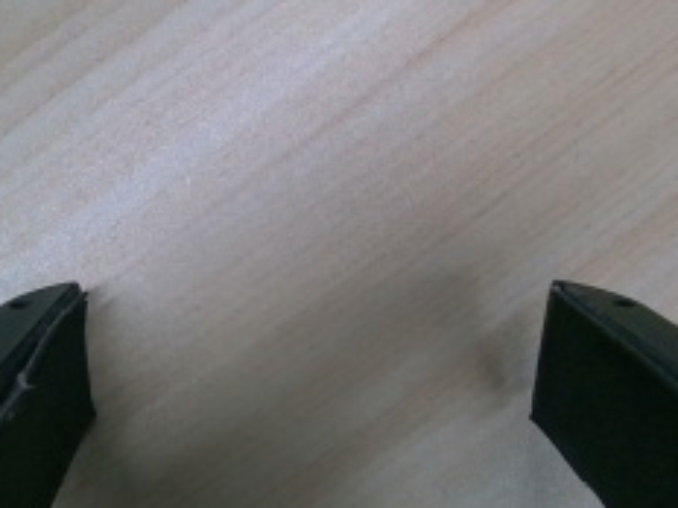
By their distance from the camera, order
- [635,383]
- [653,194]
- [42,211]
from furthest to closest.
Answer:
[653,194]
[42,211]
[635,383]

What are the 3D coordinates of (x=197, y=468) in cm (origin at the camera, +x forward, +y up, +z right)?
(10.2, -3.6, -2.4)

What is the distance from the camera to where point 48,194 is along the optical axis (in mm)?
100

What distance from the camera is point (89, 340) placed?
0.099 m

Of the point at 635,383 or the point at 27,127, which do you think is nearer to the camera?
the point at 635,383

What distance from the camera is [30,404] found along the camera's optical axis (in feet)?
0.219

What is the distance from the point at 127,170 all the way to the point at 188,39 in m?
0.025

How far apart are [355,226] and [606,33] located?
58 mm

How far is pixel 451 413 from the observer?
0.367 feet

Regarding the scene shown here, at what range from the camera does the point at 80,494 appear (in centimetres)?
9.8

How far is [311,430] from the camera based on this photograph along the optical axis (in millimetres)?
106

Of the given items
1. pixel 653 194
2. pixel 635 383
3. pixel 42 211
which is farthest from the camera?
pixel 653 194

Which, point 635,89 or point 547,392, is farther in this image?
point 635,89

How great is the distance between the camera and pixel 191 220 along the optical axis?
0.104 metres

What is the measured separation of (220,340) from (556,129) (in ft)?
0.230

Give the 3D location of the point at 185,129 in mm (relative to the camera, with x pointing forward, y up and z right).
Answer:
(105, 21, -26)

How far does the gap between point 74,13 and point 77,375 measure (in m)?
0.061

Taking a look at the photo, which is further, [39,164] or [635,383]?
[39,164]

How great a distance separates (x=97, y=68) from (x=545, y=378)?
3.35 inches

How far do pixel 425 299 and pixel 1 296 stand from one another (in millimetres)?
71

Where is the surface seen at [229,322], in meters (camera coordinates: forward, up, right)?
(0.105, -0.012, -0.018)

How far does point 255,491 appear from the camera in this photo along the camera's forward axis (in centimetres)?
10.4

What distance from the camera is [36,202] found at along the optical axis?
0.099 meters
